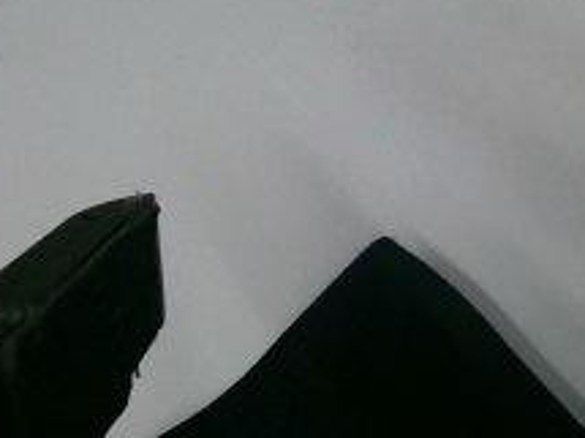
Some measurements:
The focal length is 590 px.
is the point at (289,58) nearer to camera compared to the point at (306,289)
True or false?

False.

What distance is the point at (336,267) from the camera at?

14.8 centimeters.

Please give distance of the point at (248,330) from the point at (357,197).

4.3 centimeters.

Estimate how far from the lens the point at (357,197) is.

15.4 centimeters.

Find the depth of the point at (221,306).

15.3 centimeters.

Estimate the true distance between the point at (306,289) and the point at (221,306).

2.2 centimeters.

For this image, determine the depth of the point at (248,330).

14.8 centimeters.

